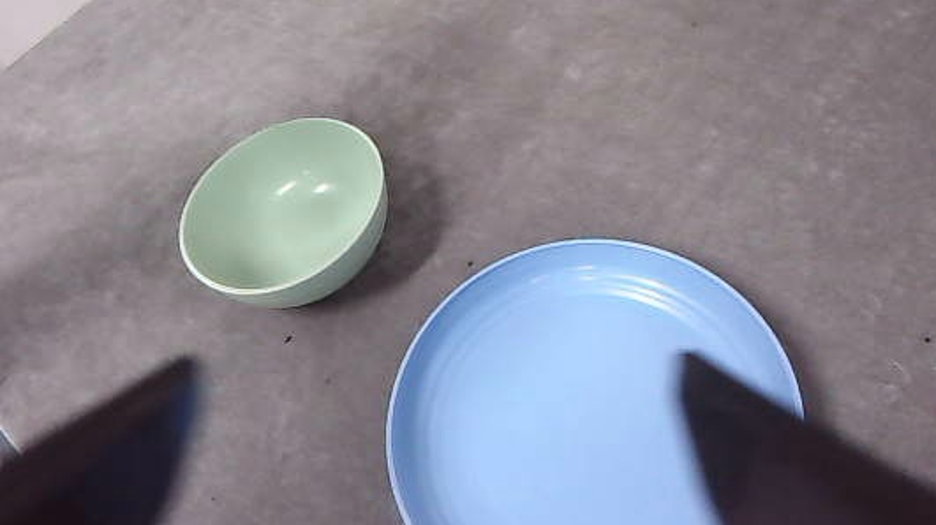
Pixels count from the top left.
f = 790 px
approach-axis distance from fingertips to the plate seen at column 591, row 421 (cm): 22.8
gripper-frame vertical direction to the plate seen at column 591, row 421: down
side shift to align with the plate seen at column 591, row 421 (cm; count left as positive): -7.8
